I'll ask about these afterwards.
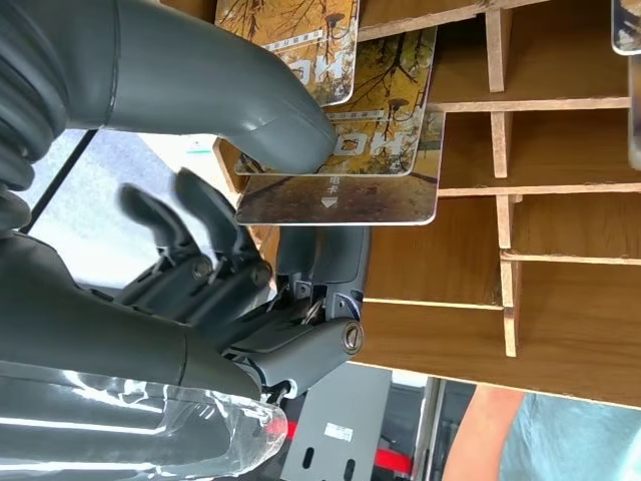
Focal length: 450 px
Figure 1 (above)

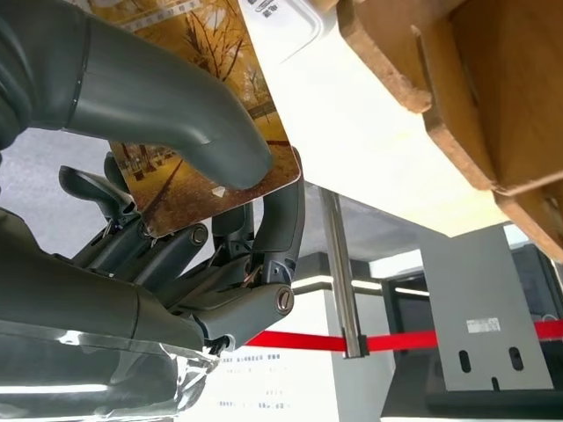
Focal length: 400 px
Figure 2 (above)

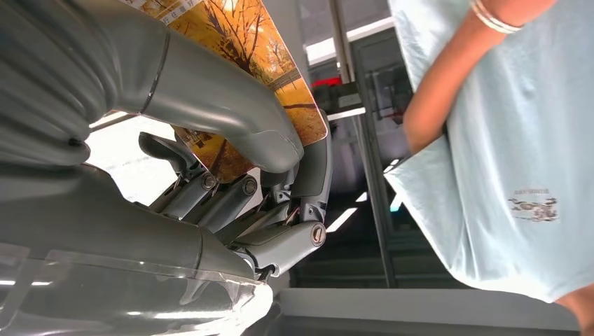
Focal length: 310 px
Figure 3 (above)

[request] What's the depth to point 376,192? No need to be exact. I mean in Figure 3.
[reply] Point 376,192 sits about 2744 mm away.
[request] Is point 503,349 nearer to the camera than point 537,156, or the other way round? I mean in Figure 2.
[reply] Point 537,156, it seems.
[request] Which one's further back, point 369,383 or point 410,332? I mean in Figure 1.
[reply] Point 369,383 is farther.
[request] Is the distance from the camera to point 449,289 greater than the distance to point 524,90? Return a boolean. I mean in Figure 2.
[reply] True
